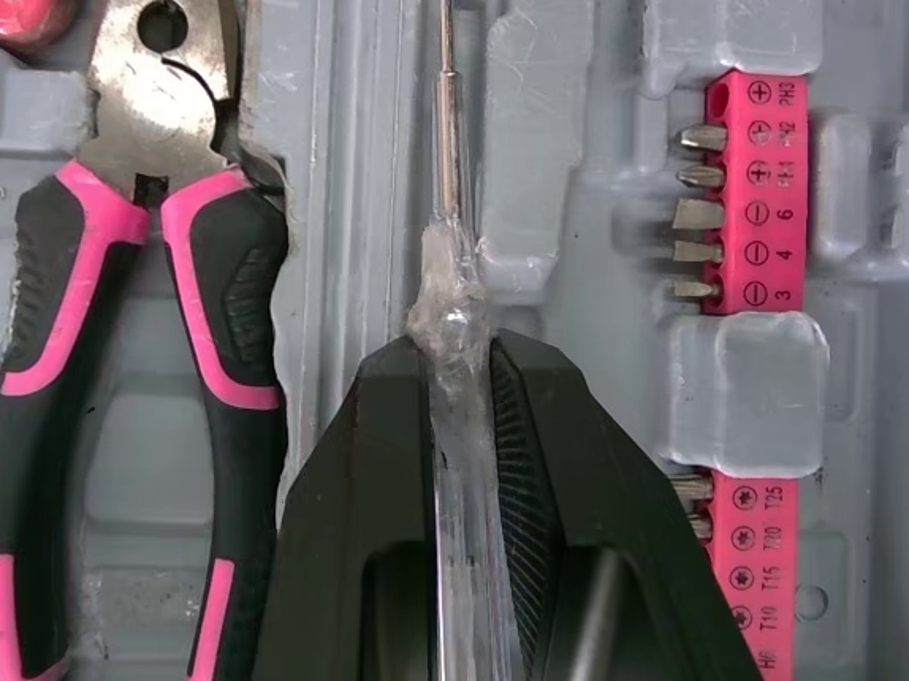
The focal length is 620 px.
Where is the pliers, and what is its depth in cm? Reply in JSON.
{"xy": [162, 79], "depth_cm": 11.4}
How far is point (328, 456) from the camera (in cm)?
7.3
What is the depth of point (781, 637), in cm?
11.7
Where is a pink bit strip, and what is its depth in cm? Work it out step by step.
Pixel: (113, 220)
Edge pixels: (56, 377), (107, 186)
Span in pixels = √((107 − 56)² + (377 − 186)²) = 198 px
True span ≈ 3.6 cm
Depth = focal length × true span ÷ span in pixels = 620 × 3.6 ÷ 198 = 11.3 cm
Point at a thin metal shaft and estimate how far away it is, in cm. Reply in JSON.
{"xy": [447, 98], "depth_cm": 11.8}
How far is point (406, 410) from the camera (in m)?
0.075
